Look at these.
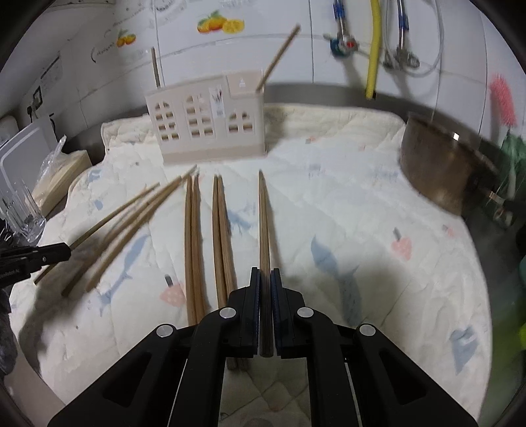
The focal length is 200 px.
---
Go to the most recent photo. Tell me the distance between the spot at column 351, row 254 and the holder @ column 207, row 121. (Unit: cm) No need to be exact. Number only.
27
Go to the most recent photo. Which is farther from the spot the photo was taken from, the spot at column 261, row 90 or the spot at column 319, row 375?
spot at column 261, row 90
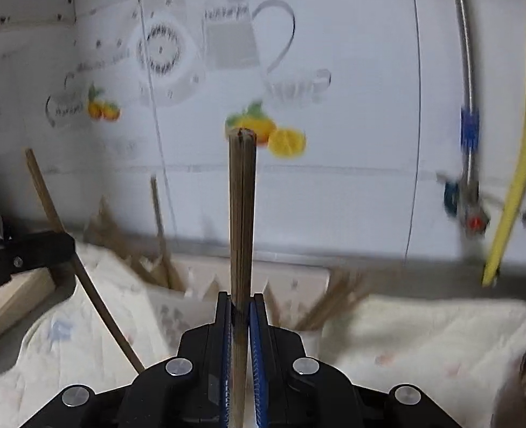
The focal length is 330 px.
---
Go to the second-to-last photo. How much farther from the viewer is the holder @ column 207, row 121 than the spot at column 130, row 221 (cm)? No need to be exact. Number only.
5
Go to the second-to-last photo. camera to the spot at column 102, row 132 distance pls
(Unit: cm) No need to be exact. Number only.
37
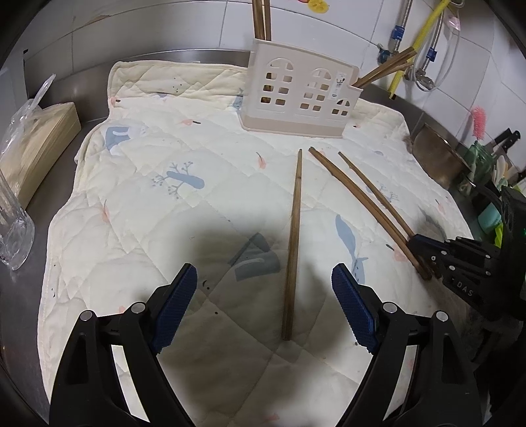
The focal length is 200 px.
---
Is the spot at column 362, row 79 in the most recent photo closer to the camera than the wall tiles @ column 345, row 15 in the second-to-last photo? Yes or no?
yes
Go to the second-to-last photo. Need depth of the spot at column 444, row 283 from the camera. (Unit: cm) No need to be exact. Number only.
38
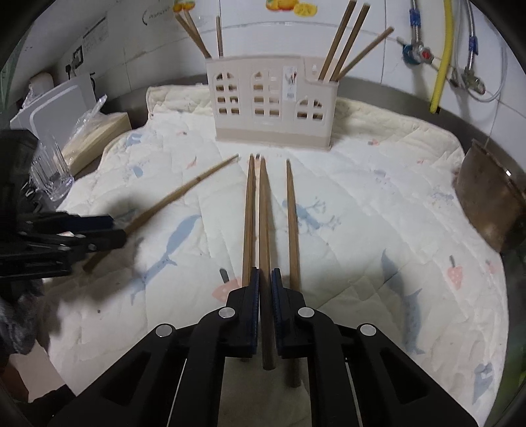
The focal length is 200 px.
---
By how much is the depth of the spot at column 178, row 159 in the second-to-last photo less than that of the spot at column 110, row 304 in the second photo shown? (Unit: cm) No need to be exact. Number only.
28
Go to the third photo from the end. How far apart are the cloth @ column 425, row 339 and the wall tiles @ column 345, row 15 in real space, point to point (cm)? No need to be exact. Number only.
41
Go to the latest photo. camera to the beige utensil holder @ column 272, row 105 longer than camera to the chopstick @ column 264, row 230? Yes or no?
yes
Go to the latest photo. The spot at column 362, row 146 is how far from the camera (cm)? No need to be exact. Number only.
30
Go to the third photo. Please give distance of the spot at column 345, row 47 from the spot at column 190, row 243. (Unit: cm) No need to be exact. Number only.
49
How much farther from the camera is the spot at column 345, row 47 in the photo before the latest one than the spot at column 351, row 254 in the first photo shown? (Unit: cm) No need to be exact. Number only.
15
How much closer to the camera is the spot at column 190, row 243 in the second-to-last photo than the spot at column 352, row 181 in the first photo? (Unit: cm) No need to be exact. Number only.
9
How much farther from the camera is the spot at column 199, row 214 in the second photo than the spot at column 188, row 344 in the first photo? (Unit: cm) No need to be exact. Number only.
40
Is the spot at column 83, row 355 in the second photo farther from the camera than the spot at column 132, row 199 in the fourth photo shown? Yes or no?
yes
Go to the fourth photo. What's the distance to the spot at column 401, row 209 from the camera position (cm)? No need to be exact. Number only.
19
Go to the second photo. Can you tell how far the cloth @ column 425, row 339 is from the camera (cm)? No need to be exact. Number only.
38
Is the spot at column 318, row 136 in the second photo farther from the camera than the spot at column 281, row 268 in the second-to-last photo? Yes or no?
yes
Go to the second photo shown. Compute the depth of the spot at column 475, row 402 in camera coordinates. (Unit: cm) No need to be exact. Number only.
29
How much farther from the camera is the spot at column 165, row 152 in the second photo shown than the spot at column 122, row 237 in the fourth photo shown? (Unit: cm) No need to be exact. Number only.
29
